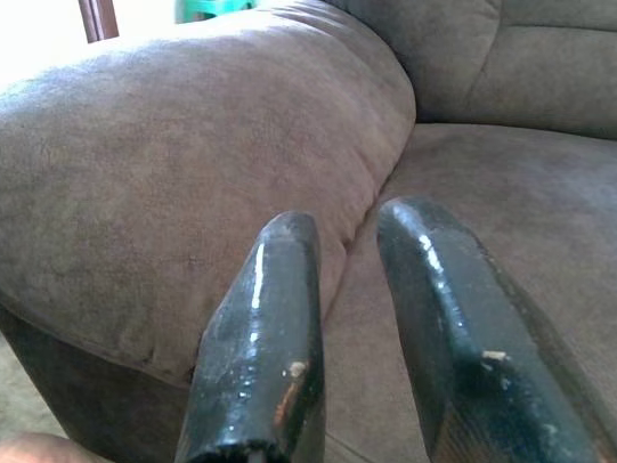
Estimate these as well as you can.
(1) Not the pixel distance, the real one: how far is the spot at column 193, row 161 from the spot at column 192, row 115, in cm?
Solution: 3.9 centimeters
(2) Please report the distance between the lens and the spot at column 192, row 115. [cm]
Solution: 27.0 centimeters
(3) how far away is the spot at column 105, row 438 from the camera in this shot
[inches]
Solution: 15.4 inches
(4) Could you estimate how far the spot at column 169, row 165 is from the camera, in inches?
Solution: 9.4 inches
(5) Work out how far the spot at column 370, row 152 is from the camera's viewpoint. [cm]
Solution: 41.4 centimeters
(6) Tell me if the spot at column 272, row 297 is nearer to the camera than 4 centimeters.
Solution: no
